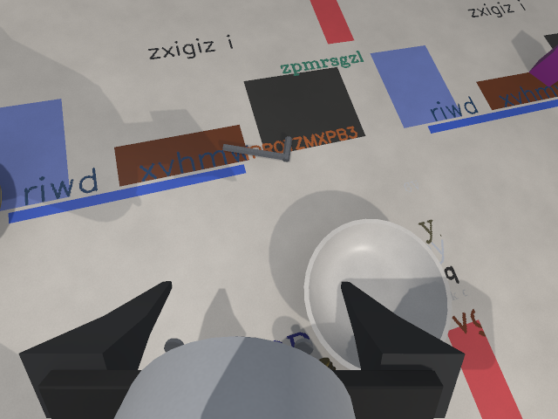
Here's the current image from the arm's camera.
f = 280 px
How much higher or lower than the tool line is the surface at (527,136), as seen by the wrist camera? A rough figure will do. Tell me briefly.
Approximately 2 inches up.
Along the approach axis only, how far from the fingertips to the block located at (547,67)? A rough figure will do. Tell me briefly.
The block located at (547,67): 7 inches.
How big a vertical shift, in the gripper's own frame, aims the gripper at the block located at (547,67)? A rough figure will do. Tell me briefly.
Looks like 4 inches up.
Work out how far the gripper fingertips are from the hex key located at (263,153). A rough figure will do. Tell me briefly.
Something like 5 inches.
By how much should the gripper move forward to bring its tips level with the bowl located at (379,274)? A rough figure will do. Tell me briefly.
Roughly 2 inches.
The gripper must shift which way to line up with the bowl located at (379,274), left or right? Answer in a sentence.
For the bowl located at (379,274), it's right.
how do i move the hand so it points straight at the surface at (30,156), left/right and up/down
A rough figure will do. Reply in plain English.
Needs 7 inches to the left and 2 inches up to point at the surface at (30,156).
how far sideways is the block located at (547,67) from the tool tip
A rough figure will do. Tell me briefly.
Maybe 11 inches to the right.
